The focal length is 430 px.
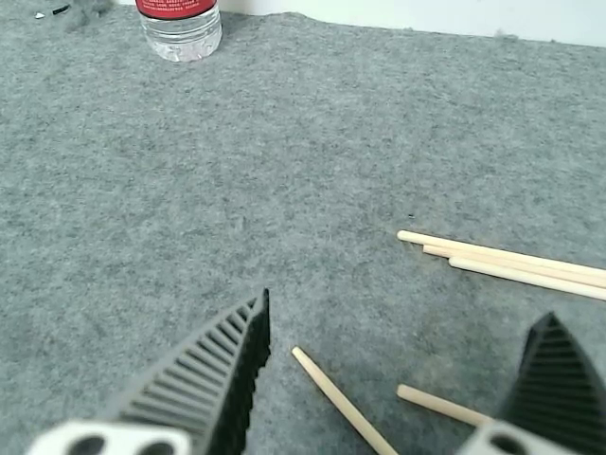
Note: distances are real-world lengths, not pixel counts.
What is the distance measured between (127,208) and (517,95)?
0.863 ft

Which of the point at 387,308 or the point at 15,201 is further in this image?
the point at 15,201

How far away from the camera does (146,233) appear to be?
23.2 cm

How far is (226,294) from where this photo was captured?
0.212 m

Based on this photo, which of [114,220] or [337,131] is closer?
[114,220]

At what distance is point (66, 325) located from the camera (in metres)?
0.202

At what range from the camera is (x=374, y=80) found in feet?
1.013

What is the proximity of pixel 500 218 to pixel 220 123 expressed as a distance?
0.180 metres

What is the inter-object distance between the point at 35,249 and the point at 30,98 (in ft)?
0.457

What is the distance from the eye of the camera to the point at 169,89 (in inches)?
12.06

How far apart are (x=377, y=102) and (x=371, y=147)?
4.4cm

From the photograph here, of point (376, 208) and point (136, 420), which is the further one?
point (376, 208)

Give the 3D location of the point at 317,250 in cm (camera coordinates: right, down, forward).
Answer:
(0.9, 1.4, 22.4)

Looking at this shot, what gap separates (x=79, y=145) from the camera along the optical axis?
273 millimetres

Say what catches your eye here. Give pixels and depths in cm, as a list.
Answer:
- bottle [179,18]: 30.8 cm

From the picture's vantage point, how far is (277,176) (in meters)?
0.254

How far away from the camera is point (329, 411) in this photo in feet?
0.594

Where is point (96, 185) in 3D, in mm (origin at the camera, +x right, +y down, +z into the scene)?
(-120, -23, 253)
